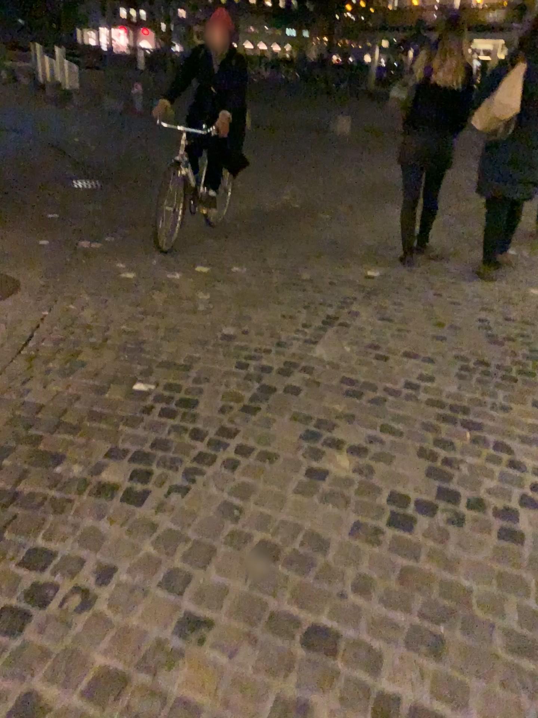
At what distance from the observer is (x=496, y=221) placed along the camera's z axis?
4188 millimetres

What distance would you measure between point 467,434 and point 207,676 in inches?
57.6

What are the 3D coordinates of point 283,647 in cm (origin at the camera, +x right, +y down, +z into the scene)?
(4, 71, 143)

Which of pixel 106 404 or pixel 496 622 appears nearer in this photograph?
pixel 496 622

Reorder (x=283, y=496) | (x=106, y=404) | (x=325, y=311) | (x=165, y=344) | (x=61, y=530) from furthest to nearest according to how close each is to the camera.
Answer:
(x=325, y=311), (x=165, y=344), (x=106, y=404), (x=283, y=496), (x=61, y=530)

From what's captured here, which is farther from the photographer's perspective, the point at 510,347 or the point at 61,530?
the point at 510,347

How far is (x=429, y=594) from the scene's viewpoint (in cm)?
161

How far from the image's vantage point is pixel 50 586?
5.16 feet

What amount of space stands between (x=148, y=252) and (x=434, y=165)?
2250 millimetres

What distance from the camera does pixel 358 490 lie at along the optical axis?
6.63 feet

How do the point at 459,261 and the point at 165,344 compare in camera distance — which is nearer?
the point at 165,344

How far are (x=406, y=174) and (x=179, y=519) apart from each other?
3359 mm

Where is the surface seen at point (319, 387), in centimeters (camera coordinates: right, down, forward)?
(23, 16, 270)

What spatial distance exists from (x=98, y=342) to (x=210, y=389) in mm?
762

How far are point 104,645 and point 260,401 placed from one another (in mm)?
1281

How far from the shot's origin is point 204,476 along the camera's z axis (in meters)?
2.05

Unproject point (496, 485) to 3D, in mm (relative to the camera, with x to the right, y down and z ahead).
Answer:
(803, 472, 2092)

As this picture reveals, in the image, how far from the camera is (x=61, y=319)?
10.8 feet

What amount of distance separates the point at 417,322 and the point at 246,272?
1.34 m

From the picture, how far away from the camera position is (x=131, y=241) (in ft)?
16.1

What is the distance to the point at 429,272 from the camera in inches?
177

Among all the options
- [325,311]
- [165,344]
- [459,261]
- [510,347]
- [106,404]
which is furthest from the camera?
[459,261]

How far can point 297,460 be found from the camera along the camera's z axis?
217cm
